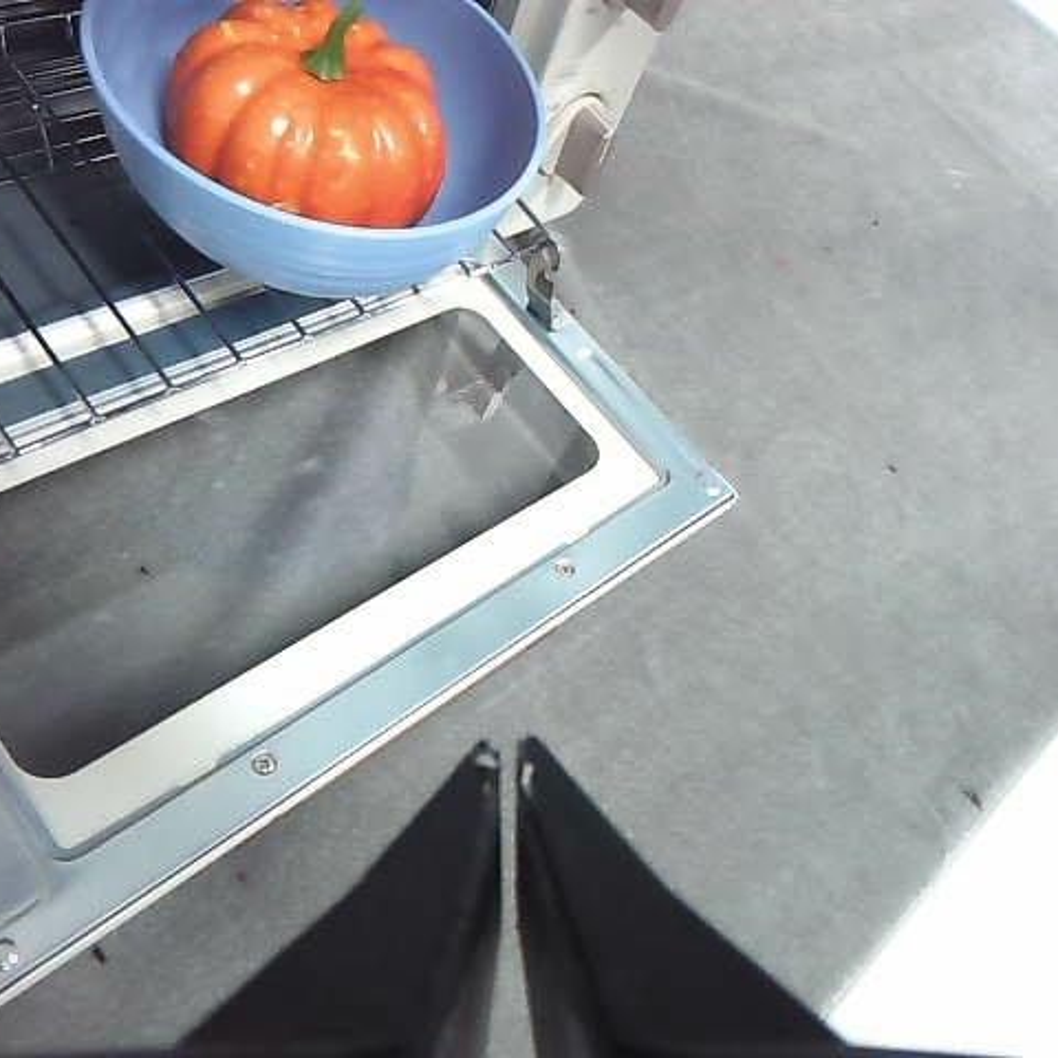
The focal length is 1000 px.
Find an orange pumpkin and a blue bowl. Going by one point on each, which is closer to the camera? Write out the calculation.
Orange pumpkin: pixel (296, 104), depth ~ 28.9 cm
Blue bowl: pixel (490, 104), depth ~ 34.0 cm
Compare the depths: 28.9 < 34.0
Closer to the camera: orange pumpkin
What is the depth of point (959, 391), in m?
0.530
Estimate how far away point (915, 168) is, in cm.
63.6
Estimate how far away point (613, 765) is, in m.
0.357
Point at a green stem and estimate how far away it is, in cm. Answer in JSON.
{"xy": [325, 60], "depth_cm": 29.6}
